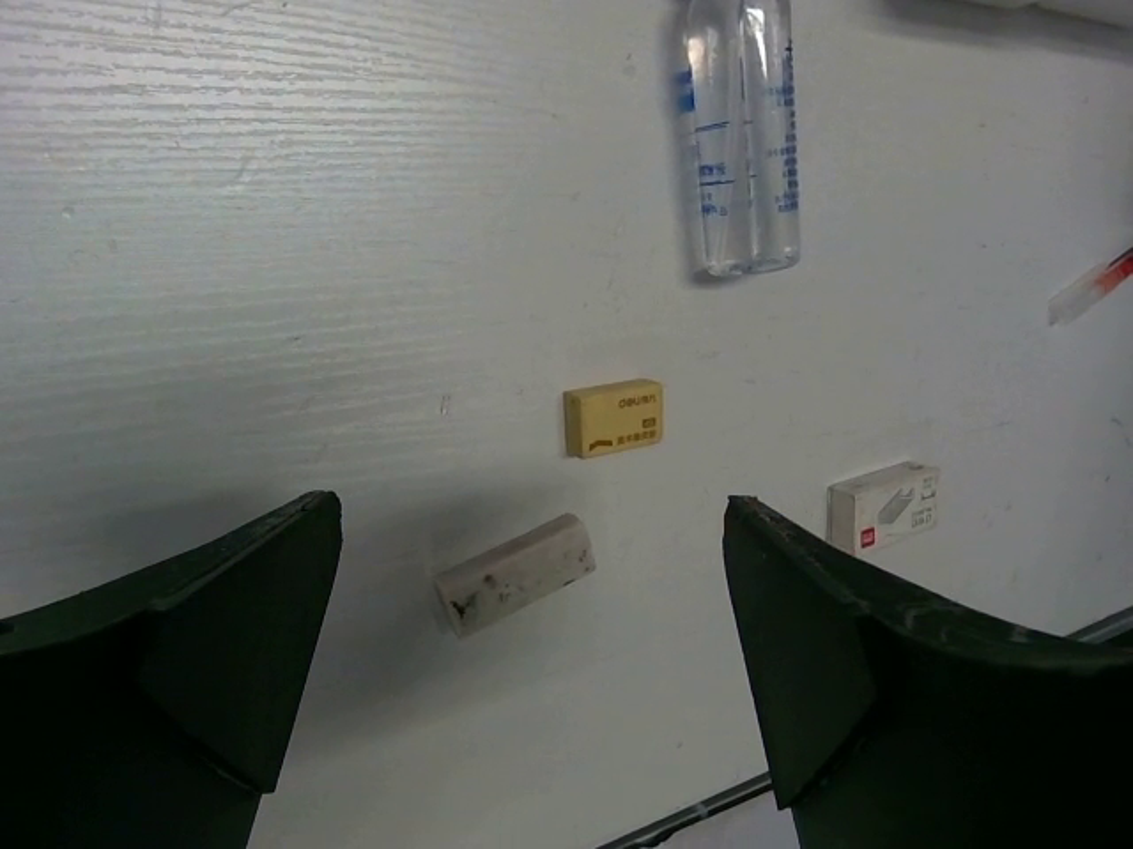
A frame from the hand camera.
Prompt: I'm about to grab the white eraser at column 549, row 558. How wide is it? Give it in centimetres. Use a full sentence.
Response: The physical width of the white eraser at column 549, row 558 comes out to 2.2cm.

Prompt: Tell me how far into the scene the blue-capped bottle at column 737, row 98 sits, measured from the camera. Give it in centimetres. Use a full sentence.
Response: The blue-capped bottle at column 737, row 98 is at a depth of 21.6cm.

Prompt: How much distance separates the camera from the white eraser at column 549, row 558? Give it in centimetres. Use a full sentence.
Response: The camera sees the white eraser at column 549, row 558 at a depth of 23.8cm.

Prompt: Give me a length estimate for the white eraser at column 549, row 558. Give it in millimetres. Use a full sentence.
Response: The physical length of the white eraser at column 549, row 558 comes to roughly 54mm.

